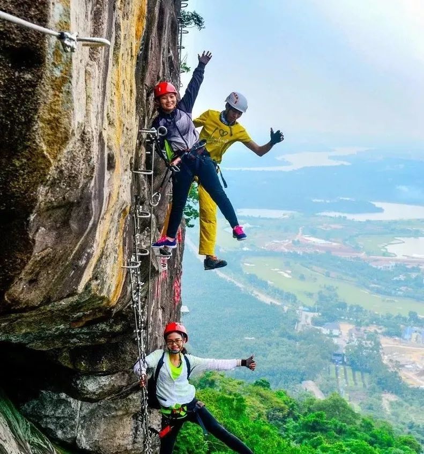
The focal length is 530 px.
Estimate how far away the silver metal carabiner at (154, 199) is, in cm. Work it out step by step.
Edge pixels: (158, 192), (153, 207)
Actual span ~ 19.5 cm
Apparent span = sqrt((158 - 153)**2 + (207 - 192)**2) = 16 px
Distance = focal length * actual span / apparent span = 530 * 19.5 / 16 = 645.9 cm
